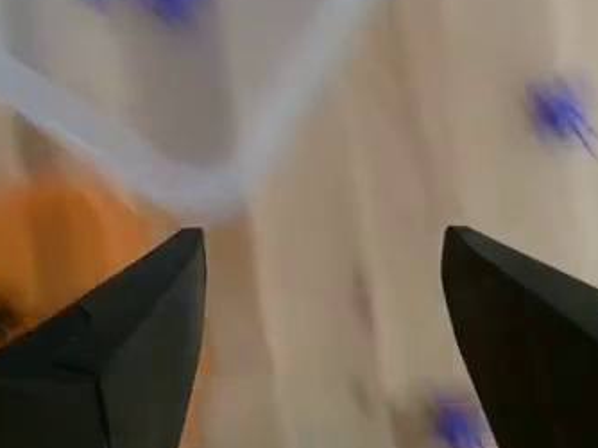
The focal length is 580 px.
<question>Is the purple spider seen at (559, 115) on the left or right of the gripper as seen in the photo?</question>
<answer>right</answer>
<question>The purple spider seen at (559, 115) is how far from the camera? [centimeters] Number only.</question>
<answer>23.7</answer>
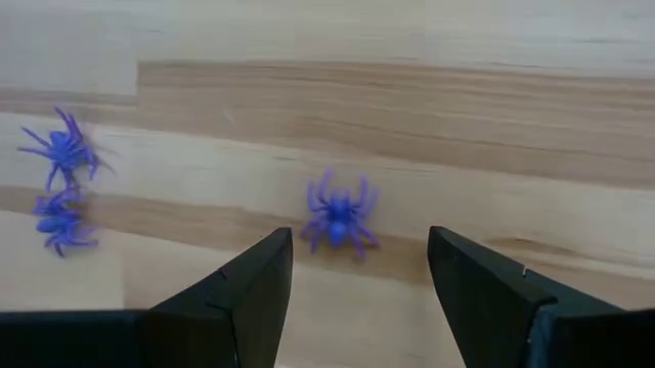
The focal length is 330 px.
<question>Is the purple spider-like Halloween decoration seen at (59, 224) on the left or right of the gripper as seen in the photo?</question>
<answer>left</answer>
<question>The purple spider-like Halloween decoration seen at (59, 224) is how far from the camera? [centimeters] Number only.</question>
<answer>14.5</answer>
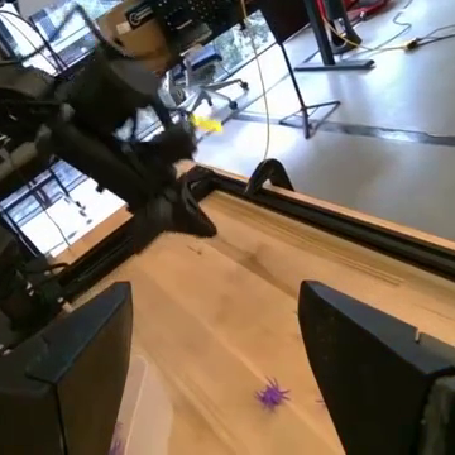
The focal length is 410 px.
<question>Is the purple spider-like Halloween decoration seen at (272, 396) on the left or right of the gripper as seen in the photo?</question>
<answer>right</answer>
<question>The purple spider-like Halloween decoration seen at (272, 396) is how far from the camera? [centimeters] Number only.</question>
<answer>36.5</answer>
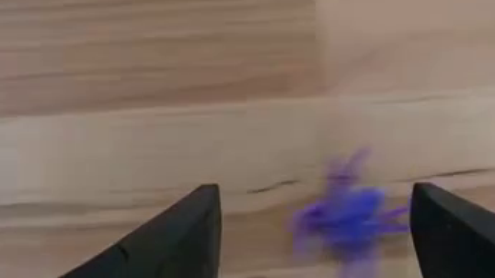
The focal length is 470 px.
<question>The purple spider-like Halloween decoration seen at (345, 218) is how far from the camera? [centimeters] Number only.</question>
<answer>12.0</answer>
